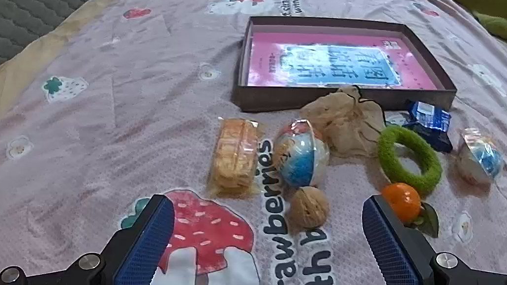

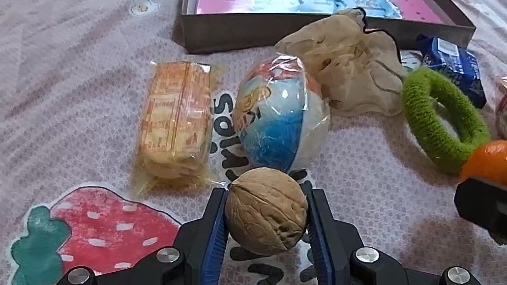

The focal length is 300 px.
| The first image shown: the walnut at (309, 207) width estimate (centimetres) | 3.2 |
